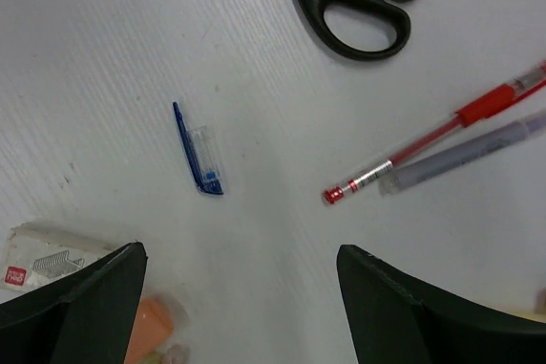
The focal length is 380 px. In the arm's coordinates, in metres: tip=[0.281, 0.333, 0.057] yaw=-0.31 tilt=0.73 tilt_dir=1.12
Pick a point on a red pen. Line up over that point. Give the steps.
Red pen: pixel (514, 91)
Where the gripper would land: (228, 225)
Gap right in the picture ≈ 0.151 m
Gap up in the picture ≈ 0.069 m
Picture right, in the arm's axes = (cos(yaw), sin(yaw)) = (cos(-0.31), sin(-0.31)) = (0.952, -0.305)
Picture up, in the arm's axes = (-sin(yaw), cos(yaw)) = (0.305, 0.952)
Move = gap right × picture right + gap up × picture up = 0.151 × (0.952, -0.305) + 0.069 × (0.305, 0.952) = (0.165, 0.020) m
Goal = tip + move = (0.281, 0.333) + (0.165, 0.020) = (0.446, 0.353) m
Length of the move = √(0.165² + 0.020²) = 0.166 m
Lined up to begin with (within 0.02 m)? 0.166 ≥ 0.02, so no
